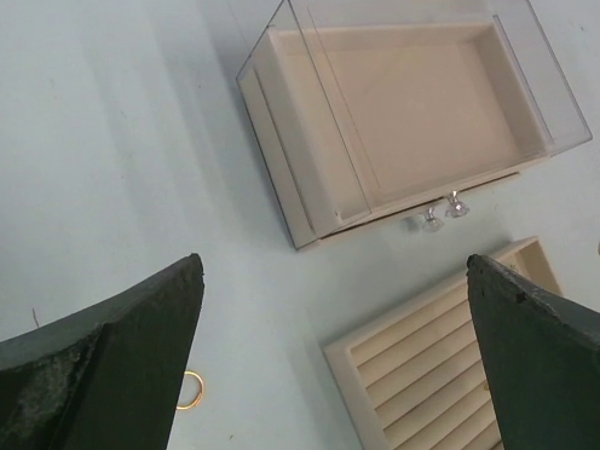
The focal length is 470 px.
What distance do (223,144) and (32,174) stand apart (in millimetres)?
117

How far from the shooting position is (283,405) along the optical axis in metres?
0.31

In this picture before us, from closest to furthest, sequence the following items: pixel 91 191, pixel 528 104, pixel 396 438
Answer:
1. pixel 91 191
2. pixel 396 438
3. pixel 528 104

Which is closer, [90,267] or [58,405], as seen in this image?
[58,405]

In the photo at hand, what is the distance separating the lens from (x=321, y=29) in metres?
0.31

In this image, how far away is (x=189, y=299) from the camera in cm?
13.9

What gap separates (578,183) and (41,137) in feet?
1.69

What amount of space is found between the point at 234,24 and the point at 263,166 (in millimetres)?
117

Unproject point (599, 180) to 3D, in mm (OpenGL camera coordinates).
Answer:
(351, 52, -524)

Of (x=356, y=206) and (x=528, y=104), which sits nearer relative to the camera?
(x=356, y=206)

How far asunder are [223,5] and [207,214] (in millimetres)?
171

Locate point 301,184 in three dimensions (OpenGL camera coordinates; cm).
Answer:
(0.2, 2.6, -30.6)

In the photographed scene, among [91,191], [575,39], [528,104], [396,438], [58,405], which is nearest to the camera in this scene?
[58,405]

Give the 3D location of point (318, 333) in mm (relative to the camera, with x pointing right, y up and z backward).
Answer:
(14, -75, -332)

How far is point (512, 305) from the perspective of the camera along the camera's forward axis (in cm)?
10.8

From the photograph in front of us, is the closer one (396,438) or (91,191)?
(91,191)

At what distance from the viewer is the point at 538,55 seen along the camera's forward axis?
0.37 metres

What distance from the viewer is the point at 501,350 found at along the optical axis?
0.12 metres

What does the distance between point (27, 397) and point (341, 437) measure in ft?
0.93

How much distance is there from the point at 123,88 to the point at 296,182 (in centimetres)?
13.0

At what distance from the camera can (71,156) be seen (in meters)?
0.29

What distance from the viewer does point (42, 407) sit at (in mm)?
73

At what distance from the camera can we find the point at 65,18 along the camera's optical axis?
1.028 ft
